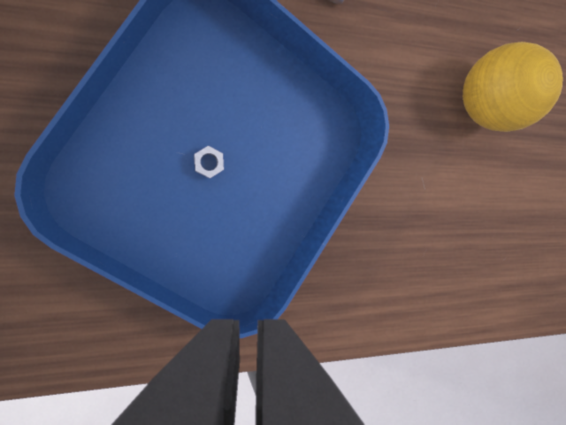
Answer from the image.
**Question:** Is it the case that the point at (557,158) is closer to the camera than the nut near (215,154)?
A) No
B) Yes
**Answer:** A)

**Question:** which of the tray near (180,104) and the point at (394,183) does the camera see from farther away
A) the tray near (180,104)
B) the point at (394,183)
**Answer:** B)

**Question:** What's the distance to the ball near (512,87) from the camera position?
A) 221 millimeters
B) 358 millimeters
C) 580 millimeters
**Answer:** A)

**Question:** The point at (60,114) nearer to the lens than the point at (12,417)?
A) No
B) Yes
**Answer:** B)

**Question:** From where the camera is, is the point at (396,154) the more distant one compared to the point at (88,38)?
A) Yes
B) No
**Answer:** A)

**Question:** So how far away from us is the point at (83,243) in this picture?
A) 99 millimeters
B) 202 millimeters
**Answer:** B)

**Question:** How far from the tray near (180,104) is the nut near (215,154)?
A) 35 millimeters
B) 17 millimeters
C) 76 millimeters
D) 163 millimeters
**Answer:** A)

**Question:** how far is the ball near (512,87) from the point at (557,158) in real life
A) 60 millimeters
B) 120 millimeters
**Answer:** B)

